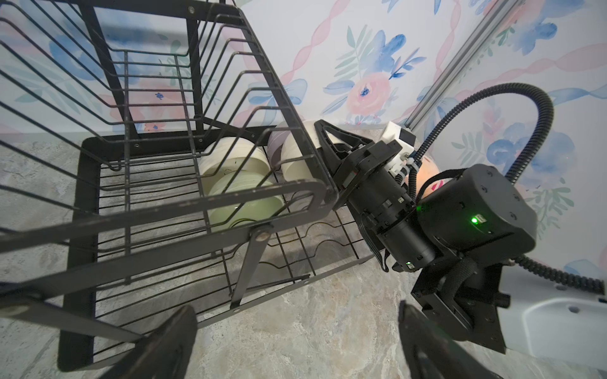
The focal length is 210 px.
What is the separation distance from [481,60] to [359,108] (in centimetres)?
32.8

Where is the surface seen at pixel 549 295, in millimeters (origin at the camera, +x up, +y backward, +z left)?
(-76, -167, -198)

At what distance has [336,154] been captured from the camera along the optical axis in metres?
0.254

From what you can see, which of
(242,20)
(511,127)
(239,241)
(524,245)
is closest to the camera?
(239,241)

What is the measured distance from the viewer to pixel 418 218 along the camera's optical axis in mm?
208

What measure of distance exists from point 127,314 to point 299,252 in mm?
247

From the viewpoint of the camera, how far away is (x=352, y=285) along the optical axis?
1.216ft

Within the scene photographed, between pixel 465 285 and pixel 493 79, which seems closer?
pixel 465 285

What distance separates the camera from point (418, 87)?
0.641 metres

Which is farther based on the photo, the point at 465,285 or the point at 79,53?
the point at 79,53

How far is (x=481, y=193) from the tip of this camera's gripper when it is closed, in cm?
16.2

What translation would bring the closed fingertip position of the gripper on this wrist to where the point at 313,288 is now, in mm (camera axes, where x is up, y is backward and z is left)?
(-96, -254, -23)

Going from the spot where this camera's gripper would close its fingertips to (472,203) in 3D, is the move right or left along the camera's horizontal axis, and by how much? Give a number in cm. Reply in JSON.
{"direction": "right", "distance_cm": 13.4}

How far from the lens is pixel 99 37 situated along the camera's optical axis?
22.3cm

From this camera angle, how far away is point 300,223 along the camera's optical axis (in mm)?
130

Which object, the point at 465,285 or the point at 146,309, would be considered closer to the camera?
the point at 465,285

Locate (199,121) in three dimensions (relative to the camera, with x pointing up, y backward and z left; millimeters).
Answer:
(108, -344, 162)

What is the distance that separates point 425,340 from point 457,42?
29.17 inches

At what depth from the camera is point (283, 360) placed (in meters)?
0.287

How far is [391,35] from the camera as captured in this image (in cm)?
48.1

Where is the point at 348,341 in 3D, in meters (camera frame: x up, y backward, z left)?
(-0.211, -0.321, -0.074)

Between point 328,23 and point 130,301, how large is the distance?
0.540 meters

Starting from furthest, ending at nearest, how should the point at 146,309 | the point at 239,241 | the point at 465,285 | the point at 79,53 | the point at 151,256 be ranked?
the point at 79,53 > the point at 146,309 > the point at 465,285 > the point at 239,241 > the point at 151,256

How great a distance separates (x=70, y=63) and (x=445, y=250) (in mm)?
557

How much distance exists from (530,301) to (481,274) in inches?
1.50

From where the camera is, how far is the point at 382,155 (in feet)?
0.753

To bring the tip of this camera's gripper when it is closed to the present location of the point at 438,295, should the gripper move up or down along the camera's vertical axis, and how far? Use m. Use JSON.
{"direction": "down", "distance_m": 0.044}
